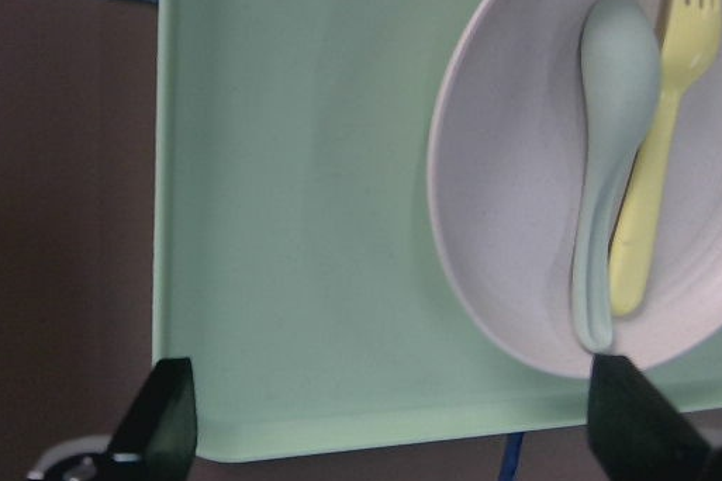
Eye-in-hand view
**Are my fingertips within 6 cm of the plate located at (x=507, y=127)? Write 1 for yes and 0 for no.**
0

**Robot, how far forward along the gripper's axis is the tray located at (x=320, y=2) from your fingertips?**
9 cm

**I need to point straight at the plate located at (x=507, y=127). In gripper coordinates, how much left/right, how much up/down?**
5 cm to the right / 5 cm up

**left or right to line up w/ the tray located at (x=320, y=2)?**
Left

